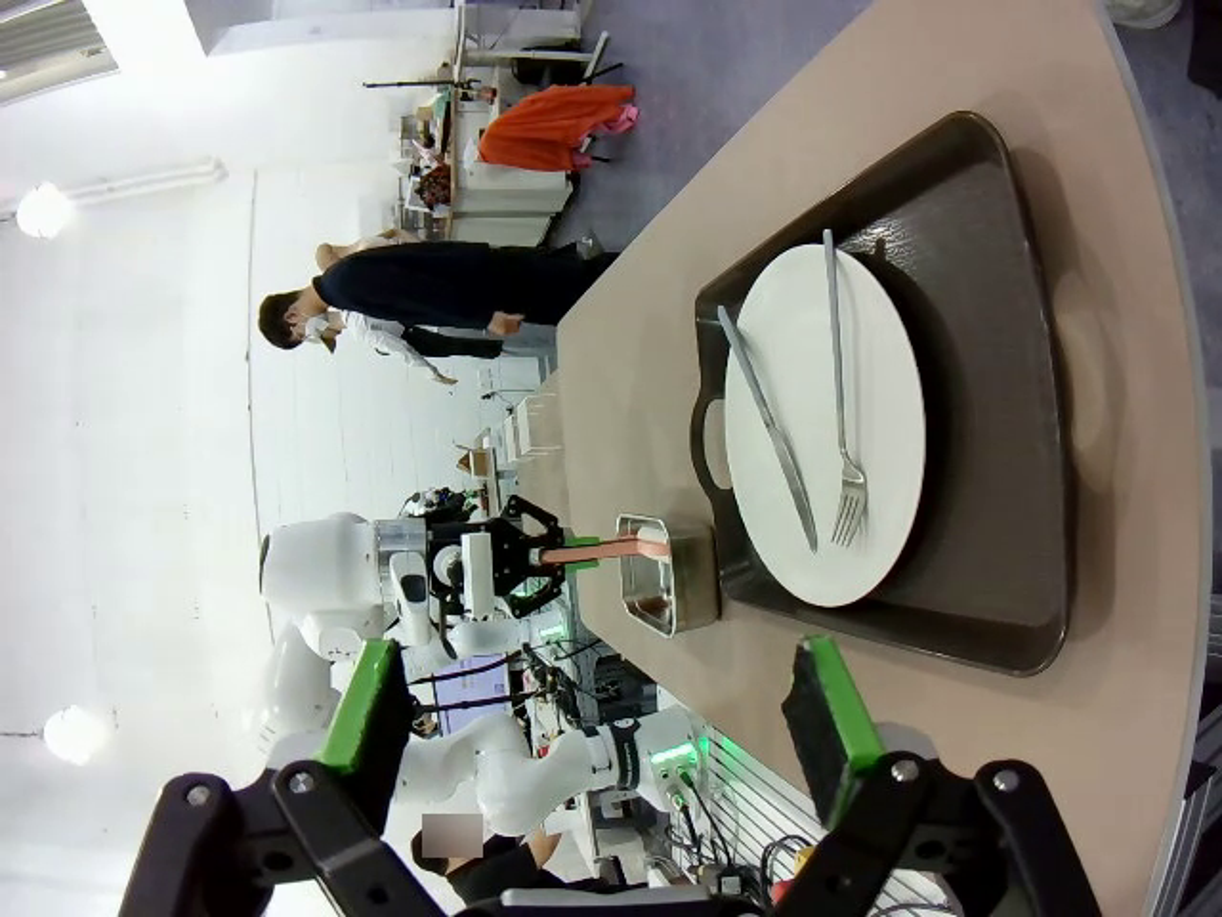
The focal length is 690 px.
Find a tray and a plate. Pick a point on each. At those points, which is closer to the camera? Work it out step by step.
Tray: at (930, 218), depth ≈ 36.7 cm
Plate: at (783, 319), depth ≈ 51.2 cm
Comparison: 36.7 < 51.2
Closer: tray
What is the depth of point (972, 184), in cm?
32.7
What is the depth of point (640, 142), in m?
3.06
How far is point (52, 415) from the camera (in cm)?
326.5
